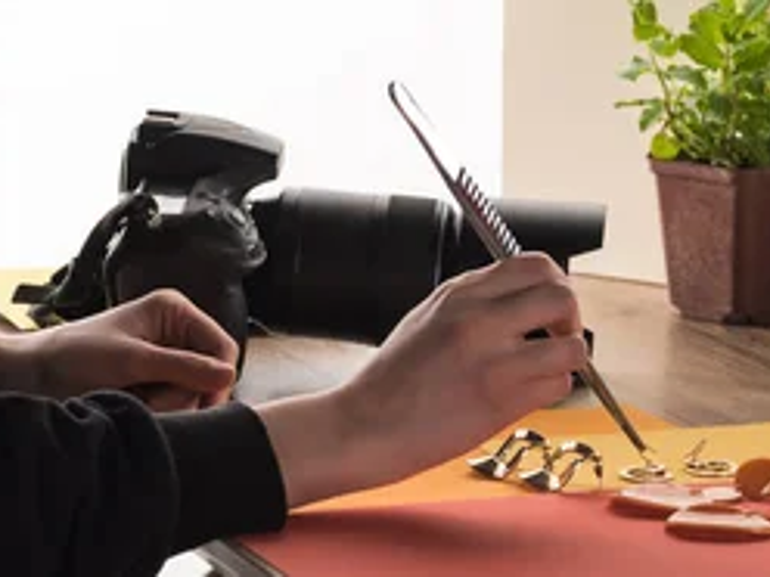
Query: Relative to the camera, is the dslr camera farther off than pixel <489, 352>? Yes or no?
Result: yes
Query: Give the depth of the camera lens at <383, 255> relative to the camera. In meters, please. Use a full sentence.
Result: In camera coordinates, the camera lens at <383, 255> has a depth of 1.62 m.
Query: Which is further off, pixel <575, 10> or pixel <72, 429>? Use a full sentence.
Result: In this photo, of pixel <575, 10> and pixel <72, 429>, the more distant one is pixel <575, 10>.
